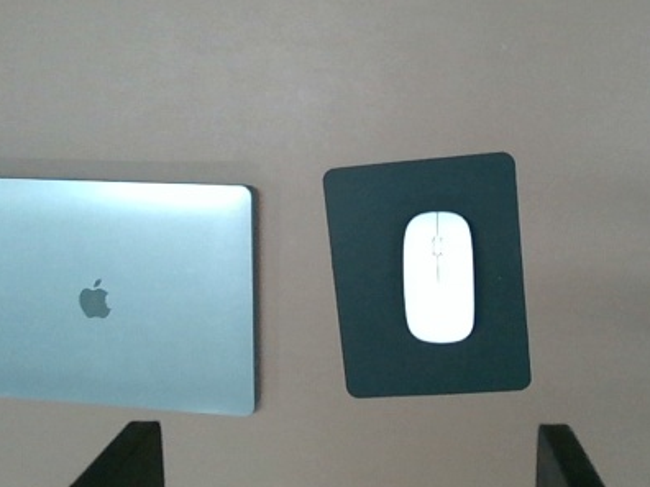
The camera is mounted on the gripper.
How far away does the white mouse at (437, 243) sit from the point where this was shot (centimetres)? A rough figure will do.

Roughly 53 cm from the viewpoint.

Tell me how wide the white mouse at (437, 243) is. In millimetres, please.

Maybe 57 mm.

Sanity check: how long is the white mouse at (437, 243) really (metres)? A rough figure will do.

I'd put the white mouse at (437, 243) at 0.11 m.

